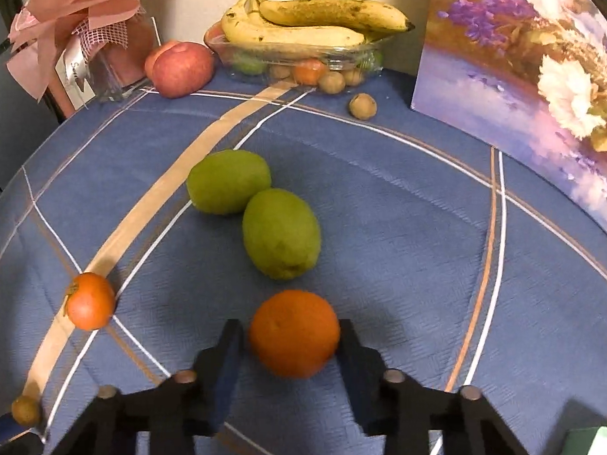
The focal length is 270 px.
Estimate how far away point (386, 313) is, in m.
0.127
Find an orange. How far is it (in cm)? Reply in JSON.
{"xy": [294, 333], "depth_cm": 9.9}
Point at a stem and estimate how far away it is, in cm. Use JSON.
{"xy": [72, 288], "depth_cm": 12.1}
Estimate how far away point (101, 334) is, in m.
0.136
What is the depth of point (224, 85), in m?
0.265
